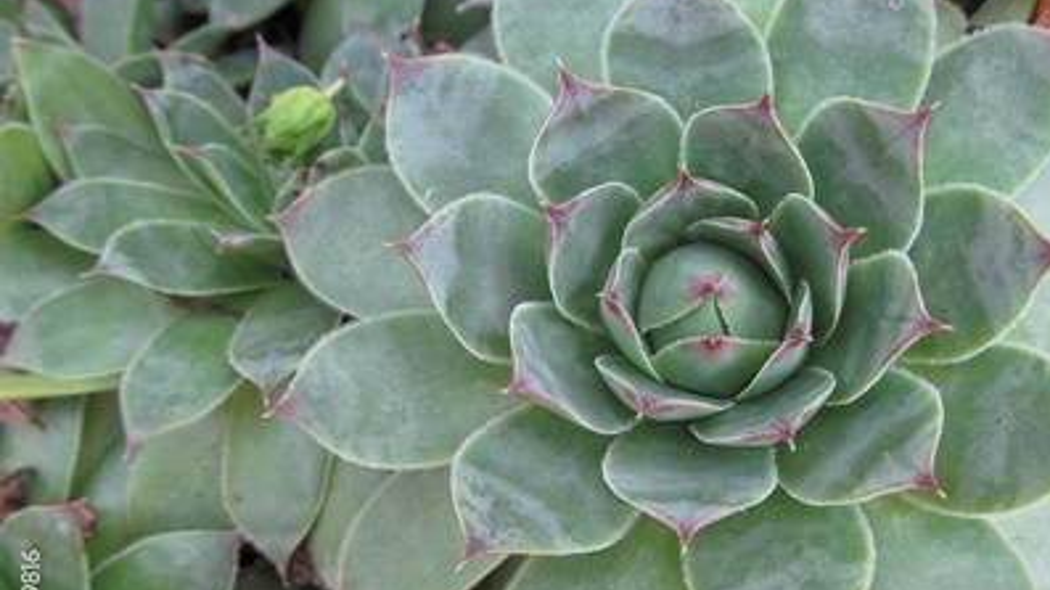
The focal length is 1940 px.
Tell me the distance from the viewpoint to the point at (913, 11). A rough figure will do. Its depth is about 20cm.
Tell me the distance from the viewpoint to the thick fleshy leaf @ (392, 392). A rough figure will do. Its depth is about 20cm.
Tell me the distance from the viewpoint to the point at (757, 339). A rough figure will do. Its depth is about 19cm.
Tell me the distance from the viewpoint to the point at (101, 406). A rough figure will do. Its depth is about 25cm.
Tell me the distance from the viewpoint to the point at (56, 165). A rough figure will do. Its depth is about 25cm.
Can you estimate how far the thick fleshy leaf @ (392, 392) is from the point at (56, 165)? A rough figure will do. Approximately 7cm.
